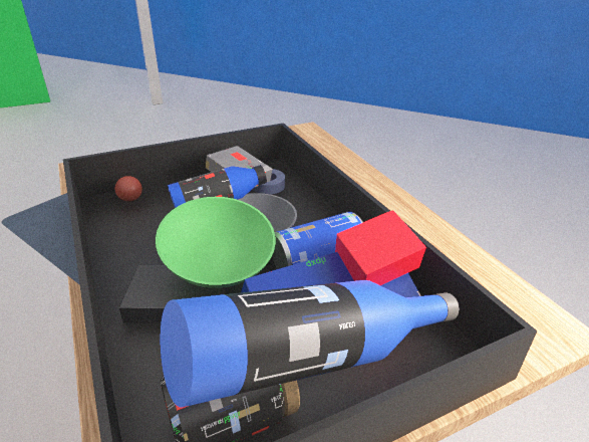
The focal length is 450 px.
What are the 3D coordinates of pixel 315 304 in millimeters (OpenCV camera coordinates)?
(17, 68, 365)

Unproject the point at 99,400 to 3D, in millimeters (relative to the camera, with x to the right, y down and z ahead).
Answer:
(-161, 148, 373)

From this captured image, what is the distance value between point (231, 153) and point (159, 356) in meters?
0.404

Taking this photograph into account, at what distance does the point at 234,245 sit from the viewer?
1.997 ft

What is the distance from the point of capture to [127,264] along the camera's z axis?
0.632m

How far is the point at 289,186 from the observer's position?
32.50 inches

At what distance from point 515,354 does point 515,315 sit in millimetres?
38

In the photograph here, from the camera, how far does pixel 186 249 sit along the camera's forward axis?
0.592 metres

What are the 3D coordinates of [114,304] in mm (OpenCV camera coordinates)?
(-226, 105, 566)

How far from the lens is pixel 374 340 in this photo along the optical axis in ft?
1.261

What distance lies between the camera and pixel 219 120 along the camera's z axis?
2.727 m

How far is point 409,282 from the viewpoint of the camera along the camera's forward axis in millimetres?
547

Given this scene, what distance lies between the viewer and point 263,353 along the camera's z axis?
12.83 inches

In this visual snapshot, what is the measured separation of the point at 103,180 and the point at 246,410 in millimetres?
546

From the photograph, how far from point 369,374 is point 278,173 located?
0.439 metres

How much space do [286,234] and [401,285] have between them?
0.158m

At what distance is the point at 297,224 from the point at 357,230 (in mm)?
202

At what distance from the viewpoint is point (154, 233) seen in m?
0.695
